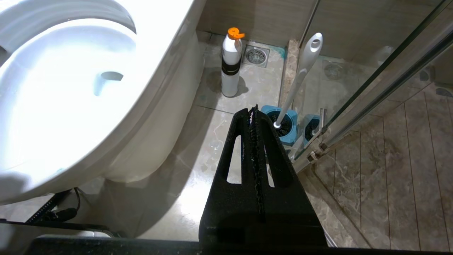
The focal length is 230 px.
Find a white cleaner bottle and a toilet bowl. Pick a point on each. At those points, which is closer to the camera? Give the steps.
White cleaner bottle: pixel (231, 46), depth ~ 61.9 cm
Toilet bowl: pixel (101, 57), depth ~ 55.9 cm
Depths: 55.9 < 61.9
Closer: toilet bowl
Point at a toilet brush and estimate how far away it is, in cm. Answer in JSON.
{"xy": [284, 117], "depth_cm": 58.6}
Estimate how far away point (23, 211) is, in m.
0.630
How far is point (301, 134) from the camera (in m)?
0.530
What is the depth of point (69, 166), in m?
0.304
